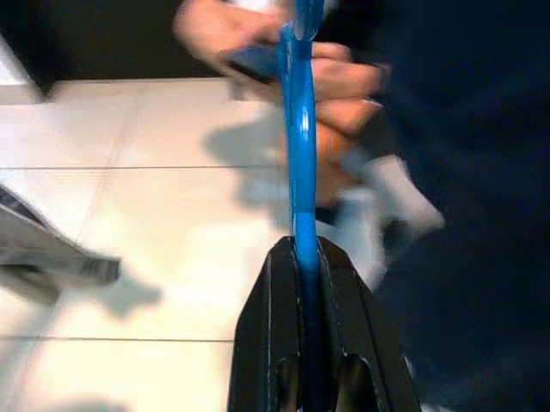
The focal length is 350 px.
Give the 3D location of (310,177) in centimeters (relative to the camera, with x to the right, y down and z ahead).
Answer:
(1.1, -0.7, 10.3)

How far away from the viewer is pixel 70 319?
81.9 cm

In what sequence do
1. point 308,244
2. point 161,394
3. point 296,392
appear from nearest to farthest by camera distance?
1. point 296,392
2. point 308,244
3. point 161,394

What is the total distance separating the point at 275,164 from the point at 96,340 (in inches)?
25.65

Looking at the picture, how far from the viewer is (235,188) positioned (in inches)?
39.25

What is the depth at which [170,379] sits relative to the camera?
749 mm

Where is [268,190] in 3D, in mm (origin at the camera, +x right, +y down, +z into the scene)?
(-14, -31, 993)

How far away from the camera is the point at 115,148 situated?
42.61 inches

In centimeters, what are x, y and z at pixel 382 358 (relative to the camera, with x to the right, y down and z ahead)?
(2.1, 3.0, 6.5)

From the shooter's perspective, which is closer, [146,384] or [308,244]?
[308,244]

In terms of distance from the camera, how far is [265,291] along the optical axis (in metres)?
0.08

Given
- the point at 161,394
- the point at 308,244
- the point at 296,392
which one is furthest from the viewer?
the point at 161,394

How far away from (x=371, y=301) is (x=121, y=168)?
42.50 inches

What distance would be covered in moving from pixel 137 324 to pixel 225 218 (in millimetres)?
335

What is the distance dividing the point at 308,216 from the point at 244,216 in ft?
2.79

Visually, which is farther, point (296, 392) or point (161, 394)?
point (161, 394)

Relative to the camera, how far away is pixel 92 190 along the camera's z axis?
99.4 cm

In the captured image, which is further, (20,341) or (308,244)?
(20,341)

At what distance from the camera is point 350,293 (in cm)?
7.7

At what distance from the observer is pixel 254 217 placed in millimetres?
941

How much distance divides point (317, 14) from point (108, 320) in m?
0.88

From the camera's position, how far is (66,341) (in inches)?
31.41

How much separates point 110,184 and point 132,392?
1.831 feet
